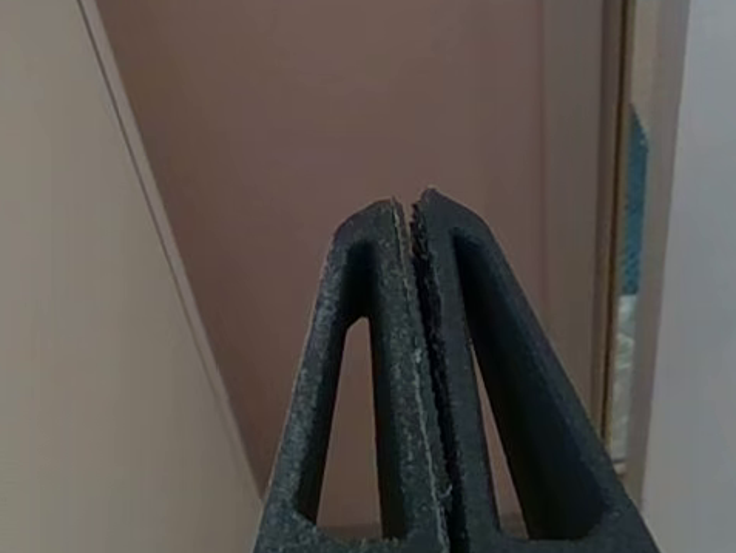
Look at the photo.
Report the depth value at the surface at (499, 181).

roughly 27.7 in

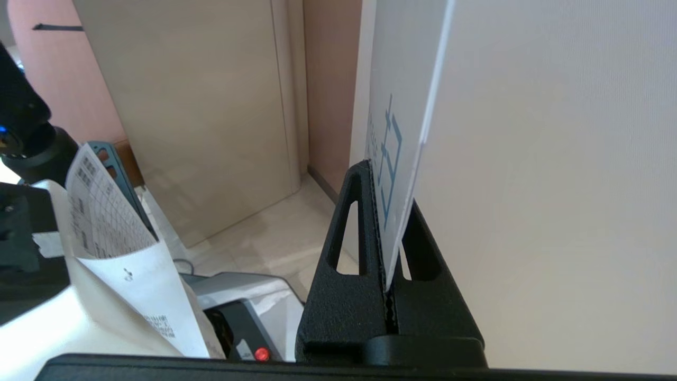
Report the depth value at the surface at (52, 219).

roughly 8.5 in

